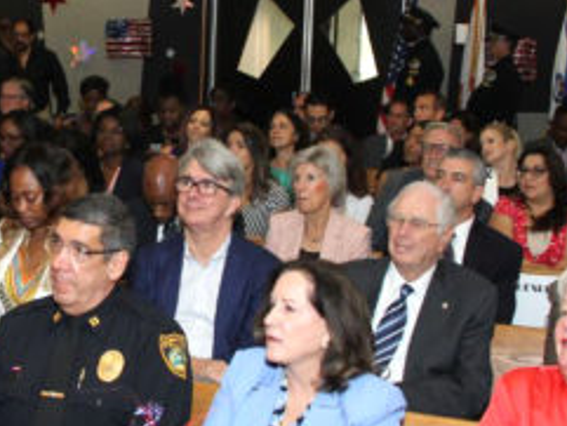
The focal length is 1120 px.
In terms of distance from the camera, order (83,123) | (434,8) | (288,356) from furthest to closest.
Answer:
1. (434,8)
2. (83,123)
3. (288,356)

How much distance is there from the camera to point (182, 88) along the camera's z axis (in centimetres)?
1096

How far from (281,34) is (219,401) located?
30.7 ft

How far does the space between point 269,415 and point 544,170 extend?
10.4ft

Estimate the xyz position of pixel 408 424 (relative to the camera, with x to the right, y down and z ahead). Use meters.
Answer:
(0.31, 0.54, 2.96)

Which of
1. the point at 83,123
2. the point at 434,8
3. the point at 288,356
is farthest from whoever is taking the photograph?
the point at 434,8

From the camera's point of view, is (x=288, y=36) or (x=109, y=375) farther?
(x=288, y=36)

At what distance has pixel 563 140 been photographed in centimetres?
940

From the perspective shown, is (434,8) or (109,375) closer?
(109,375)

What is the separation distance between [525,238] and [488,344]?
218 centimetres

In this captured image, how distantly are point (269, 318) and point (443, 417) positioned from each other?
73 centimetres

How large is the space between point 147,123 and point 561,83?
372 cm

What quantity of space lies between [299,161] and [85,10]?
7.78 m

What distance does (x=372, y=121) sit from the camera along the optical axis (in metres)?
11.8

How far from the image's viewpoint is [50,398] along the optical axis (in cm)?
283

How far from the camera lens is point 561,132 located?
936 centimetres

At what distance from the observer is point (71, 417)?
2823mm

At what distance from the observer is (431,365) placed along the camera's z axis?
3.47m

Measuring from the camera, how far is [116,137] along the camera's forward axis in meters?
6.76

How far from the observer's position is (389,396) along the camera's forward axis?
8.58 ft

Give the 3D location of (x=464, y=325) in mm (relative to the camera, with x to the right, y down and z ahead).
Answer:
(529, 336, 3492)

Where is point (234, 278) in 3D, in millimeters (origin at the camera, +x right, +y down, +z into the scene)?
(-168, 221, 3810)
